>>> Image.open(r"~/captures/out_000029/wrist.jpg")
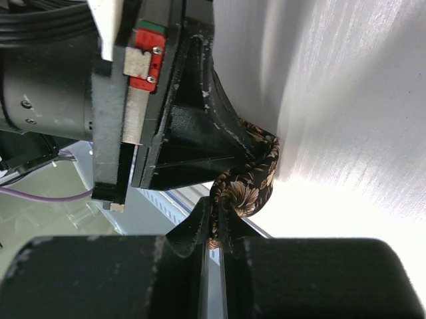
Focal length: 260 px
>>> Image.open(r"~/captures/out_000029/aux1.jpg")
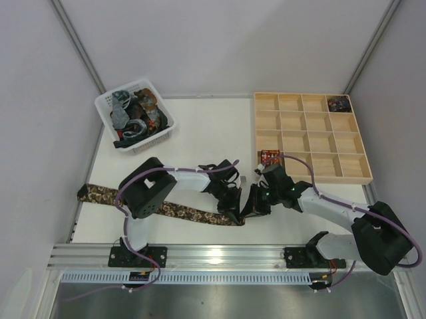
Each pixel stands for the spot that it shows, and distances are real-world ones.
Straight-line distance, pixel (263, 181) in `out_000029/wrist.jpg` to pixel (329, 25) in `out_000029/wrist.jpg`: 93 millimetres.
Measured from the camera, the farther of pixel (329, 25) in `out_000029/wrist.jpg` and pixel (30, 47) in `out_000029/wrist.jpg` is pixel (329, 25) in `out_000029/wrist.jpg`.
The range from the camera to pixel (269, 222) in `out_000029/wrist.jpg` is 247 millimetres.
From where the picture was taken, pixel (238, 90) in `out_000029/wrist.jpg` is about 184 millimetres away.
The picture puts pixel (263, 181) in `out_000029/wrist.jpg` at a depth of 162 millimetres.
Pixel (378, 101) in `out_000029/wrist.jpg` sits 120 millimetres from the camera.
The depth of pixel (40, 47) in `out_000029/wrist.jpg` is 91 millimetres.
